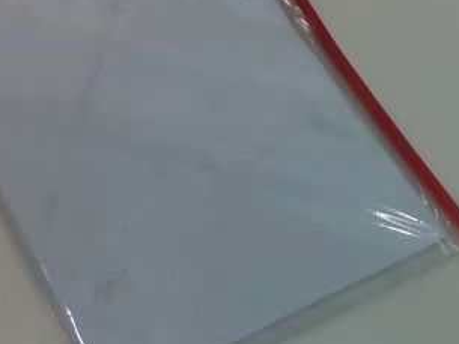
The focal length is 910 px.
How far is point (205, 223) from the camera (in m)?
0.531
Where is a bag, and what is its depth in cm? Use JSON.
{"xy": [178, 176], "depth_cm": 54.4}
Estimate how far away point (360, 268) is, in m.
0.527
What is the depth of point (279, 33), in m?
0.604
